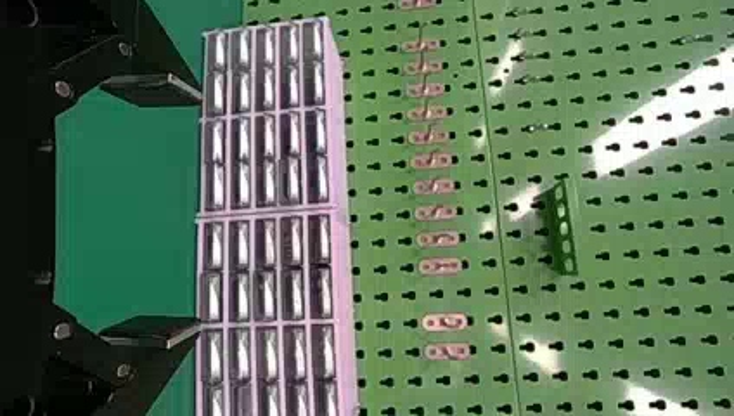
Let me know the depth of the point at column 257, row 30.
634 mm
Which one is farther, camera-wise: the point at column 149, row 163 or the point at column 495, row 167?
The point at column 495, row 167
What distance is the point at column 677, row 115 from the camera at?
685 mm
What is the depth value of the point at column 198, row 390?
540 mm
